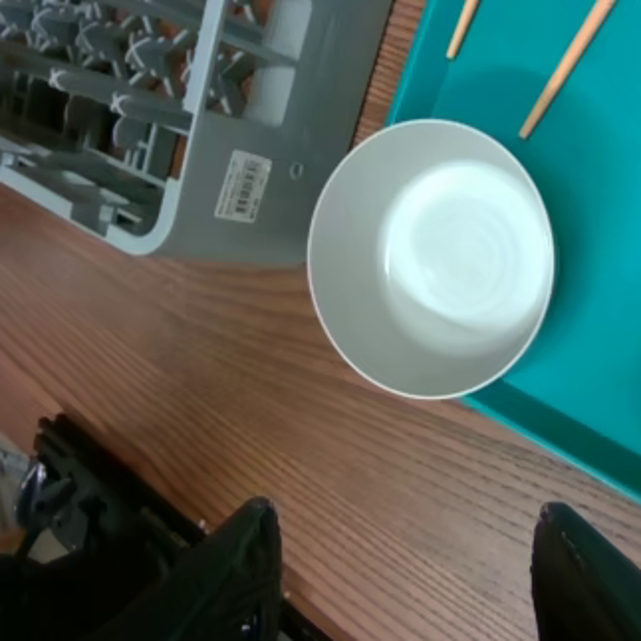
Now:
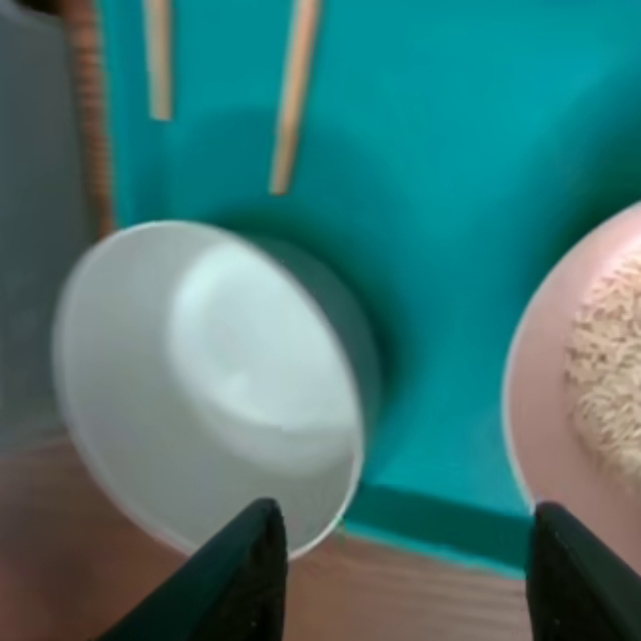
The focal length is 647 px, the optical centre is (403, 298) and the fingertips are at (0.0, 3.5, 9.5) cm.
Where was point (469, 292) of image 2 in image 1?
out of view
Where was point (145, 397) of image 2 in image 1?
[356, 257]
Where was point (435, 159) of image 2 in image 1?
out of view
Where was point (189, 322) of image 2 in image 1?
[410, 213]
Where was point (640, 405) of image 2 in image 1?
out of view
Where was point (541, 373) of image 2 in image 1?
out of view
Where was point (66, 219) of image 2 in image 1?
[344, 110]
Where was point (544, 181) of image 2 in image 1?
out of view
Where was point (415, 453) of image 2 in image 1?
[551, 368]
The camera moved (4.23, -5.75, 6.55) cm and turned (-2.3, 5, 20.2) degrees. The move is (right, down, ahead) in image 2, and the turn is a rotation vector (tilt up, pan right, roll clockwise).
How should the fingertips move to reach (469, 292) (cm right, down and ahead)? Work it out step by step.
Same point in image 1: out of view, so can't triangulate
Depth by eye ~ 21.7 cm
Right of the camera = (x - centre x) * depth / focal length = (469 - 403) * 21.7 / 647 = 2.2 cm
Down from the camera = (y - centre y) * depth / focal length = (292 - 298) * 21.7 / 647 = -0.2 cm
Offset = (right, down, depth) - fingertips = (2.2, -0.2, 21.7) - (0.0, 3.5, 9.5) = (2.2, -3.7, 12.2) cm
If I closed now, would that point be between the fingertips? no
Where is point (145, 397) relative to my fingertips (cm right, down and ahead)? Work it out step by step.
Same point in image 1: (356, 257)
Lens distortion: small
With the camera's turn undone = (356, 257) rotated by (2.3, -5, -20.2) degrees = (284, 260)
Shift in x = 284 - 145 = 139 px
Pixels from centre = 284 - 403 = -119 px
Depth = (focal length * move right - pixels from centre * move ahead) / shift = (647 * 4.23 - (-119) * 6.55) / 139 = (2736.81 - (-779.45)) / 139 = 3516.26 / 139 = 25.3 cm
Right of the camera = (x - centre x) * depth / focal length = (145 - 403) * 25.3 / 647 = -10.1 cm
Down from the camera = (y - centre y) * depth / focal length = (397 - 298) * 25.3 / 647 = 3.9 cm
Offset = (right, down, depth) - fingertips = (-10.1, 3.9, 25.3) - (0.0, 3.5, 9.5) = (-10.1, 0.4, 15.8) cm
If I closed now, would that point be between the fingertips? no
